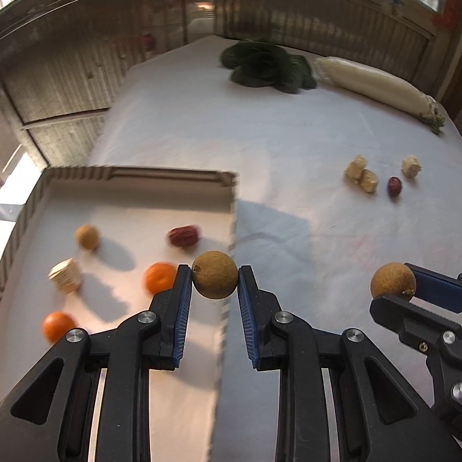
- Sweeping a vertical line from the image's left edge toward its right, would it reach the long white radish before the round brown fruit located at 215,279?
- No
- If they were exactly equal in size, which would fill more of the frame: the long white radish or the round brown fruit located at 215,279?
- The round brown fruit
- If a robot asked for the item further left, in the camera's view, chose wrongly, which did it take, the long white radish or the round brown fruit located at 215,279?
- The long white radish
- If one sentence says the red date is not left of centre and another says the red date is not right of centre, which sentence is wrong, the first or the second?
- The second
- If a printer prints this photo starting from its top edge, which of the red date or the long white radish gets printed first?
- The long white radish
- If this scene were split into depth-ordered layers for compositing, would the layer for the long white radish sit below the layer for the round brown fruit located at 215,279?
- Yes
